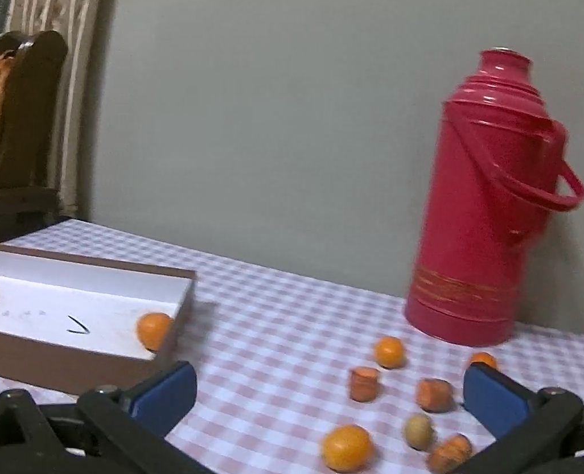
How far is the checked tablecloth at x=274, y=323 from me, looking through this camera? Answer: 489 millimeters
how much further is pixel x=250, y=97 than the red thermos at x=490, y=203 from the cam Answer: 254 millimeters
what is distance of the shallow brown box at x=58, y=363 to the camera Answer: 291 millimeters
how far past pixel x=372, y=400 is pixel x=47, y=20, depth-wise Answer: 393 millimeters
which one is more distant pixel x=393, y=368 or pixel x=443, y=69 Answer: pixel x=443, y=69
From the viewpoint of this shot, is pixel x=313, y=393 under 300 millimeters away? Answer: no
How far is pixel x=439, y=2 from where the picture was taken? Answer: 558 millimeters
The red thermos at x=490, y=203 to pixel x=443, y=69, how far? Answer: 257 millimeters
